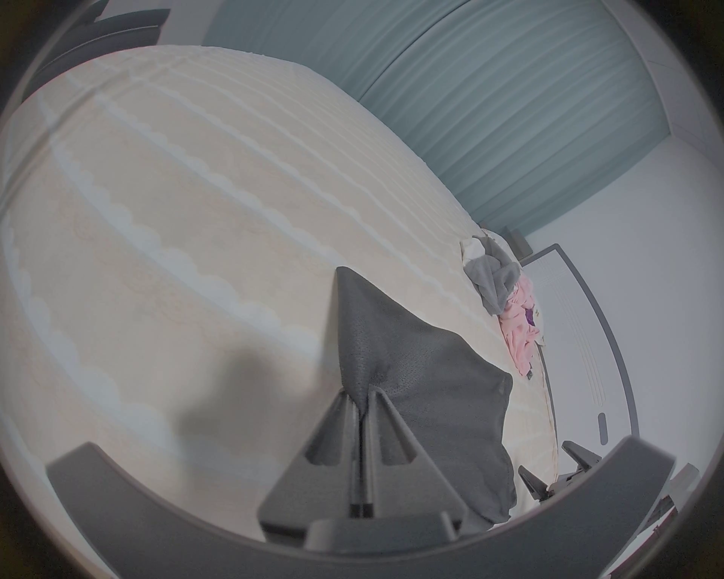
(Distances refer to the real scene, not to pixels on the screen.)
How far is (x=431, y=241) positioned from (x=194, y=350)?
1.192ft

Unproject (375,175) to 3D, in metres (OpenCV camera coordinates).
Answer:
(0.025, -0.206, 0.322)

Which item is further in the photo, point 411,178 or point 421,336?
point 411,178

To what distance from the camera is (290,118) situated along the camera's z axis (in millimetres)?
237

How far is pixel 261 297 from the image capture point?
0.112 meters

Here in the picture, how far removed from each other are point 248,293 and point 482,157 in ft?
5.322

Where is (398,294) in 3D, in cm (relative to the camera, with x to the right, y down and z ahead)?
(3.9, 0.5, 20.2)

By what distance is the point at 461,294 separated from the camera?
0.330m

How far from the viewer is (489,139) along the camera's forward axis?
0.964m

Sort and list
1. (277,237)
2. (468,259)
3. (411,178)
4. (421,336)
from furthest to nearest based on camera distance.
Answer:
1. (411,178)
2. (468,259)
3. (421,336)
4. (277,237)

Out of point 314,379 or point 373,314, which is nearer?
point 314,379

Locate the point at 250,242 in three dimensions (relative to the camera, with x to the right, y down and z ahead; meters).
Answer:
(-0.076, -0.033, 0.121)

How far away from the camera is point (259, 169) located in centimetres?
15.3

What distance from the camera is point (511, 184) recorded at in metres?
1.134

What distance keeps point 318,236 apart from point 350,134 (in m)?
0.364

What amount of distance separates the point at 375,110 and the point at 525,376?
161.9 cm

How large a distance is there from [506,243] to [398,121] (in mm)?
1079

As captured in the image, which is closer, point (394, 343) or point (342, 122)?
point (394, 343)

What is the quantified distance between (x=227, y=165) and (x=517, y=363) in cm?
67.0

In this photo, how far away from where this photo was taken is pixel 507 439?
23.7cm

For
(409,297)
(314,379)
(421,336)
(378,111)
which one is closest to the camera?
(314,379)

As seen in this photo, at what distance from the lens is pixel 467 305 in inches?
12.84

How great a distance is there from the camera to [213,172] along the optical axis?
0.395 ft
